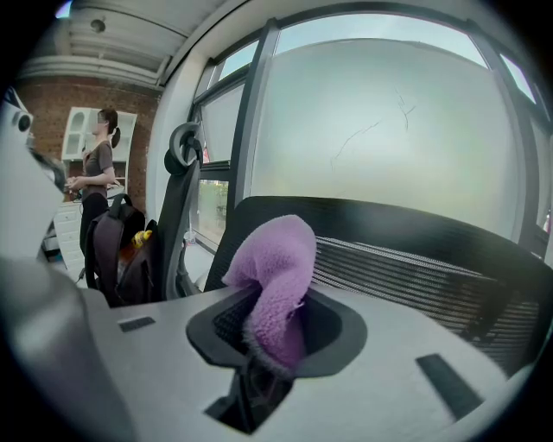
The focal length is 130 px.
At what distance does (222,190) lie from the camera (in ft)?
3.432

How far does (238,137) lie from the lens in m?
0.708

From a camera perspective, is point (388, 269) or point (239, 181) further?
point (239, 181)

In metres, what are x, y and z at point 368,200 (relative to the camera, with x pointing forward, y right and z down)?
(0.496, 0.390, -0.070)

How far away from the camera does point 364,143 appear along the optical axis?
1.540 feet

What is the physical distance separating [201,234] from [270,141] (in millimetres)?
1180

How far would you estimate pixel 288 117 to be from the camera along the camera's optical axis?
0.642m

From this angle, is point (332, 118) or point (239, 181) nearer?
point (332, 118)

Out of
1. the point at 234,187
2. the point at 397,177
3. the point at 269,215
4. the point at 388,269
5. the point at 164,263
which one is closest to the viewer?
the point at 388,269

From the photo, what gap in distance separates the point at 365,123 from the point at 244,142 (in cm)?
65.0

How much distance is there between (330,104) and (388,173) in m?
0.442

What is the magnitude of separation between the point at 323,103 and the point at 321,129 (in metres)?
0.157

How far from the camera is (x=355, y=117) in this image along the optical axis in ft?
1.525

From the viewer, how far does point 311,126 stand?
58.2cm

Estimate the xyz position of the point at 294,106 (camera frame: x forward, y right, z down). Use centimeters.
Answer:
(61.2, 9.2, -63.1)

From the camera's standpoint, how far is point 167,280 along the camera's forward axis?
1.003 feet

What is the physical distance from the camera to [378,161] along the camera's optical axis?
45.2 centimetres

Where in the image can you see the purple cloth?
[275,290]
